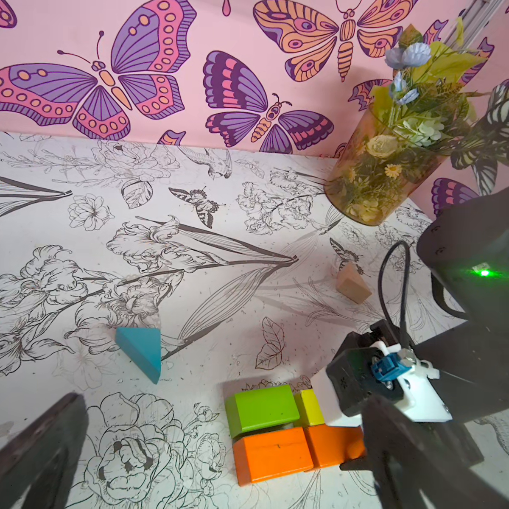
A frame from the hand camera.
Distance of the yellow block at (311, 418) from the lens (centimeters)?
Roughly 27.1 cm.
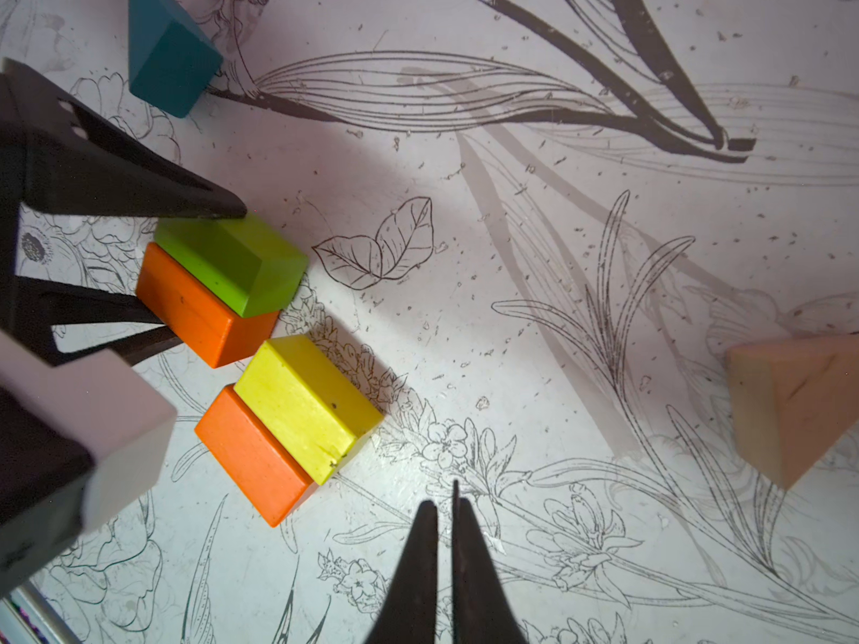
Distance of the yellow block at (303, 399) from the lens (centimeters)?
Roughly 15.9 cm.
